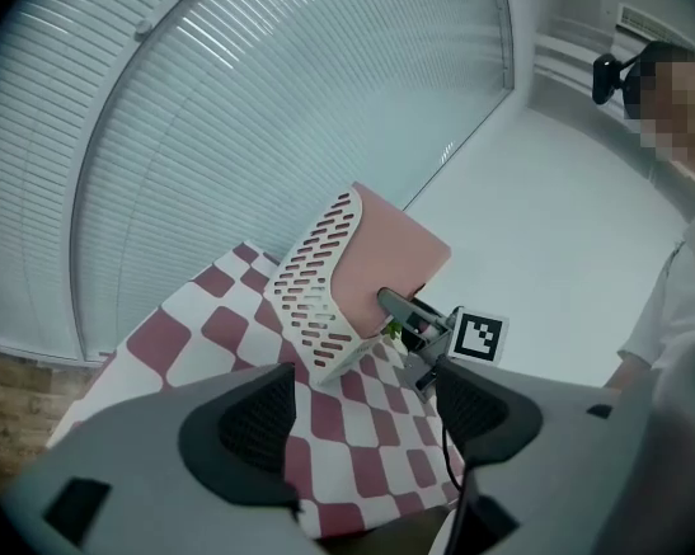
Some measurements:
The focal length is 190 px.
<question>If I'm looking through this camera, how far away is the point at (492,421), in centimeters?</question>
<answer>4.2 cm.</answer>
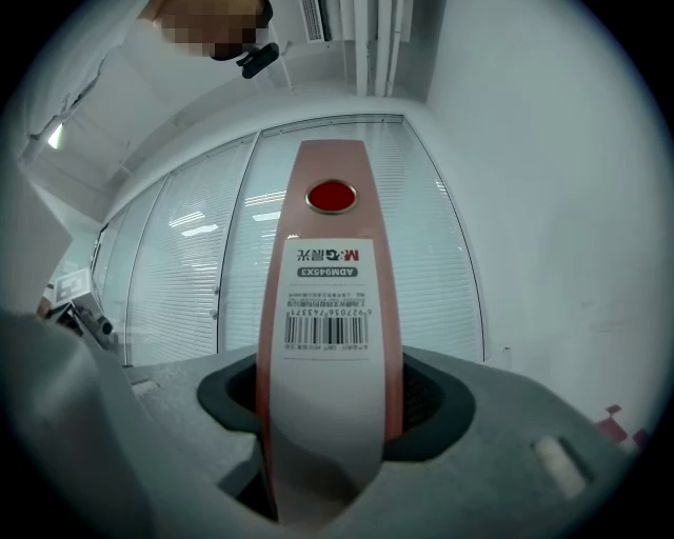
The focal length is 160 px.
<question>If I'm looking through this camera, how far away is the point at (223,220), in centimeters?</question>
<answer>73.0 cm.</answer>
